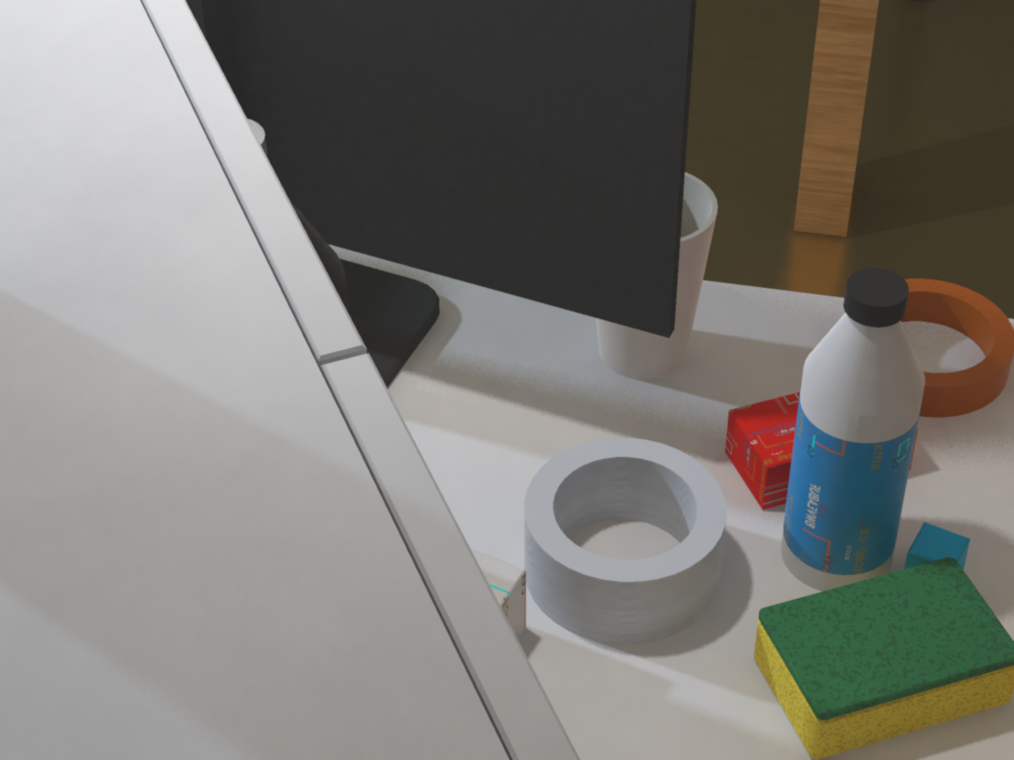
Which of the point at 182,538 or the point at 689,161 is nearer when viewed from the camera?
the point at 182,538

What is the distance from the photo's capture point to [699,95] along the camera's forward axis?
2881mm

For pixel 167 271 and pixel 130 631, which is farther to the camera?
pixel 167 271

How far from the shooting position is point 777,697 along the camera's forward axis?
980mm

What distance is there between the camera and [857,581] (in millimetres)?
1031

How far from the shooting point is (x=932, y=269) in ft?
8.42

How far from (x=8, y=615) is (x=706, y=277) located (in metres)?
2.14

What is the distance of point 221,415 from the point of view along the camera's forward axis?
0.52 m

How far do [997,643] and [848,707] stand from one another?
0.09 m

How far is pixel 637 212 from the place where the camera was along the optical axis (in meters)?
1.00

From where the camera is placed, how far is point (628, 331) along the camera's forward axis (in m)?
1.14

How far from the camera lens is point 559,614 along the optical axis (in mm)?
1016

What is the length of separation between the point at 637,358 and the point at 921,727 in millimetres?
294

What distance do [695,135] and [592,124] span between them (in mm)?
1853

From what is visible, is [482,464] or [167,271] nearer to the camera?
[167,271]

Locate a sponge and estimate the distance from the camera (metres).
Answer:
[885, 657], 0.956 metres

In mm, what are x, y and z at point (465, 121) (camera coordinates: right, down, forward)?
(-22, -135, 1011)

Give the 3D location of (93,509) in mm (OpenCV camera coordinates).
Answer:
(-105, 33, 491)
